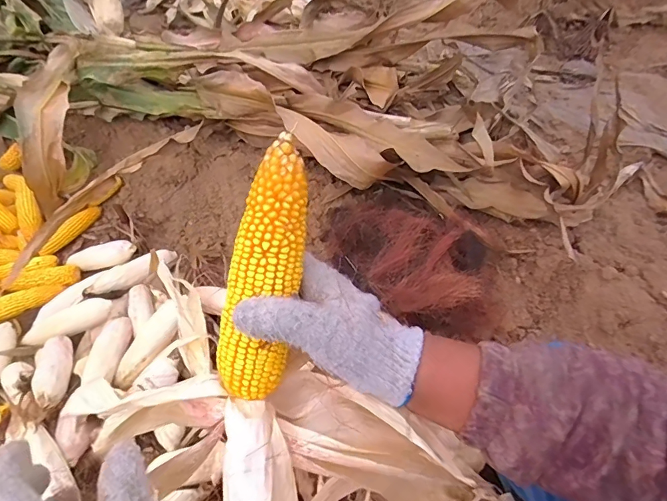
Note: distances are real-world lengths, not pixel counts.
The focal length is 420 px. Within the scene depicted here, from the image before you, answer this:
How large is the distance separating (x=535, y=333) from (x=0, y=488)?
83.5cm

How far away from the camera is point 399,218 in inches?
33.19

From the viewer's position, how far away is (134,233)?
1063mm

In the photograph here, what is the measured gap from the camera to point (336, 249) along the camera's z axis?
0.901m

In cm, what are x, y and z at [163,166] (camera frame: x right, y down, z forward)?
(-47.9, -23.6, 118.8)

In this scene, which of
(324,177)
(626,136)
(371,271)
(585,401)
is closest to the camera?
(585,401)

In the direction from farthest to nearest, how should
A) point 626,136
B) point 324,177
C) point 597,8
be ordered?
point 597,8
point 626,136
point 324,177

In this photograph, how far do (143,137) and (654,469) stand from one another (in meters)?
1.319

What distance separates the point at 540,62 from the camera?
1517 millimetres

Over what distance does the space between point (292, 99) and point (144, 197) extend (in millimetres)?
496

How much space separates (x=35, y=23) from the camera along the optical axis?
1.426 m

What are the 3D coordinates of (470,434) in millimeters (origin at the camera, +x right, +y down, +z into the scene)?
(101, 135, 311)

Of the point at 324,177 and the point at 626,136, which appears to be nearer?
the point at 324,177

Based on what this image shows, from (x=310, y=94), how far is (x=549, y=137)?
0.722 metres

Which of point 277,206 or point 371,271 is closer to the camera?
point 277,206

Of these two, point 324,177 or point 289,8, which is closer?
point 324,177

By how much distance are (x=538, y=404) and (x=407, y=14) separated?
993 millimetres

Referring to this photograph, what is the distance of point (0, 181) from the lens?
1.289 m

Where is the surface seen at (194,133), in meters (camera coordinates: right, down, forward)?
(-0.365, -0.306, 1.103)

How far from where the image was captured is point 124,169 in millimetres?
1021

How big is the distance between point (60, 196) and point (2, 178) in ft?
1.095

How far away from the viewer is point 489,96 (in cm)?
92.1

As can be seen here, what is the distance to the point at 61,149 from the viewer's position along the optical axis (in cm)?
104.1
